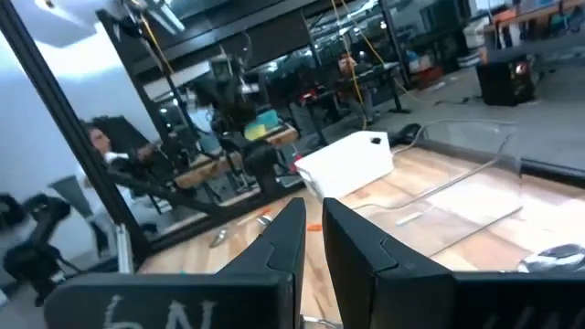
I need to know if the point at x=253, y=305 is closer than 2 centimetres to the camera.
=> no
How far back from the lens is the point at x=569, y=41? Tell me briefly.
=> Looks like 266 centimetres.
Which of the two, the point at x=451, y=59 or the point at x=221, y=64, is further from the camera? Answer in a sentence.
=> The point at x=451, y=59 is more distant.
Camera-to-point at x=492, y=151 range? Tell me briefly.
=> 50 centimetres from the camera.
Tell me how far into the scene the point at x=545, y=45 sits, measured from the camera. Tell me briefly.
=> Somewhere near 284 centimetres.
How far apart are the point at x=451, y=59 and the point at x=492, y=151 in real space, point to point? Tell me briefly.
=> About 436 centimetres.
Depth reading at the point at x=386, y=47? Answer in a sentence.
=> It's about 377 centimetres away.
